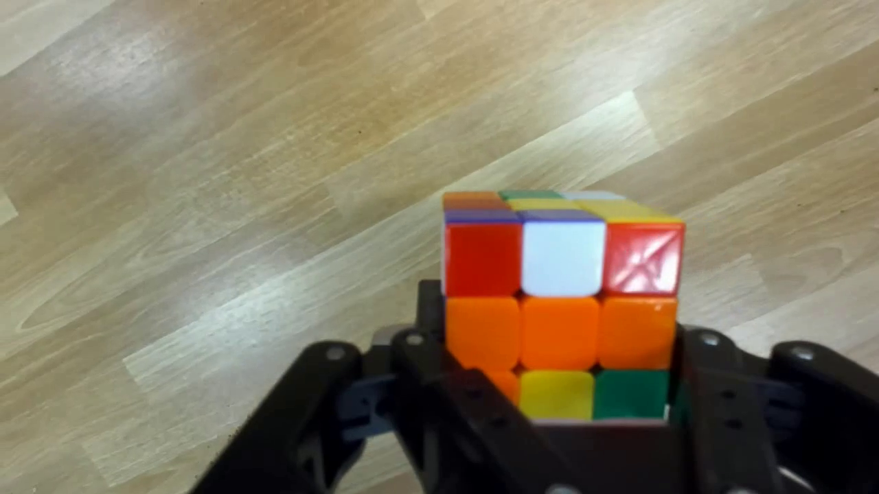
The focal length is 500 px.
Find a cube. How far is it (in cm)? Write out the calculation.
Pixel: (563, 232)
Endpoints: (521, 253), (603, 253)
Apparent size = 603 - 521 = 82 px
Actual size ≈ 2.1 cm
Depth = focal length * actual size / apparent size = 500 * 2.1 / 82 = 12.8 cm
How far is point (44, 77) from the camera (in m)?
0.220
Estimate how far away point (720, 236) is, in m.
0.210
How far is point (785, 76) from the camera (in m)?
0.198
